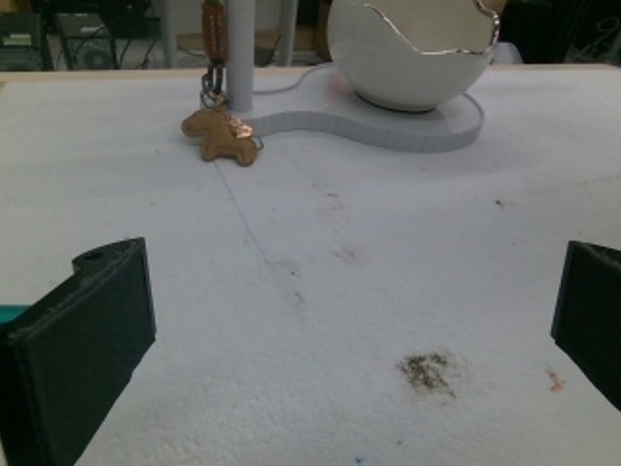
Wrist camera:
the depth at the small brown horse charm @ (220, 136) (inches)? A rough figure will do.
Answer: 11 inches
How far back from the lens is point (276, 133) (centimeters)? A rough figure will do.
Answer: 32 centimeters
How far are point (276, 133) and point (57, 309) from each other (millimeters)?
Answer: 276 millimeters
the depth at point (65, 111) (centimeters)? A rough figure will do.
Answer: 31 centimeters
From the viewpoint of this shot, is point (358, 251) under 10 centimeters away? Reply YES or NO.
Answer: NO
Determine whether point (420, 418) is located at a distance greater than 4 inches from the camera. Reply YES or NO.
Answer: YES
